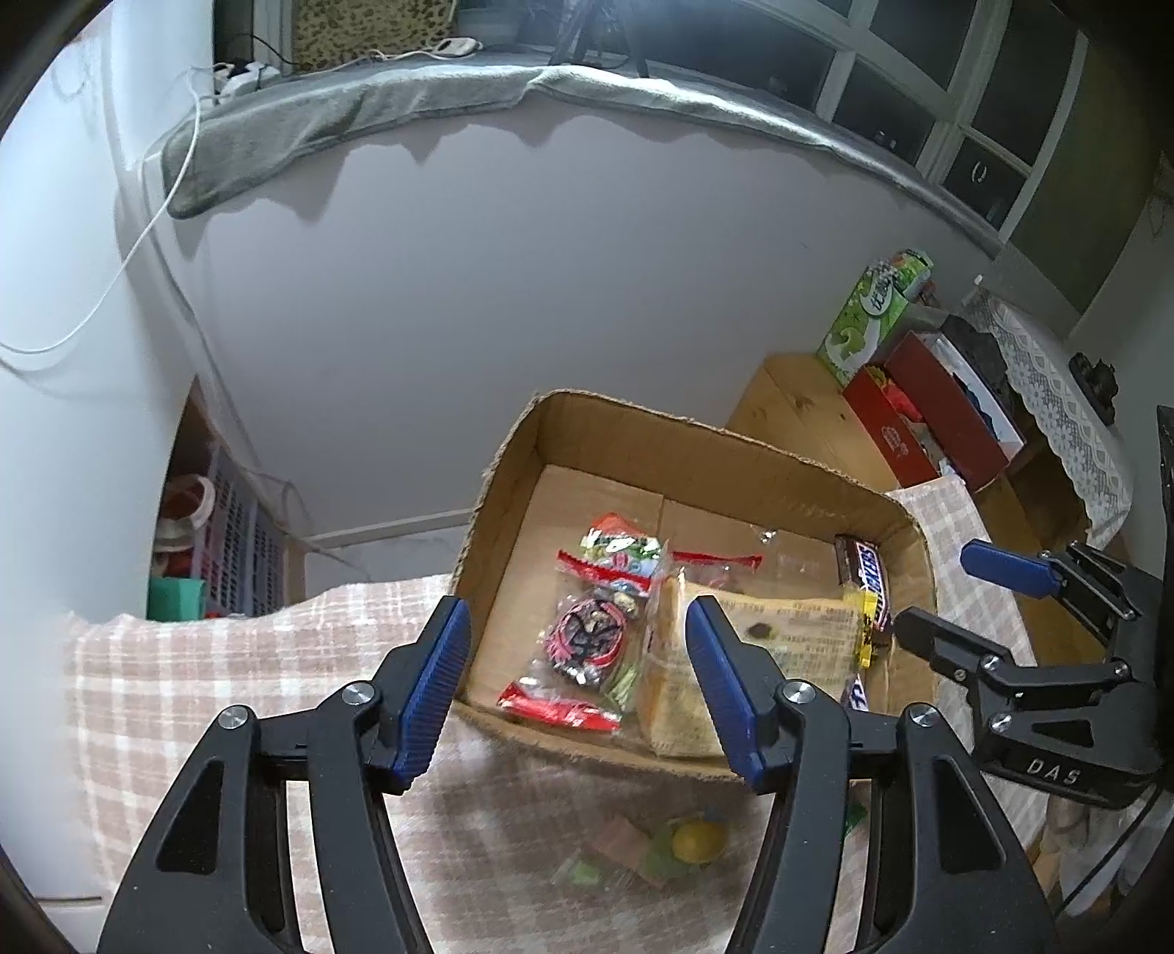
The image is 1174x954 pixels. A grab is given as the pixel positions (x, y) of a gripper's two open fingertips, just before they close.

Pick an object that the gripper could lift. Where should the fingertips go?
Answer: [[670, 877], [721, 801]]

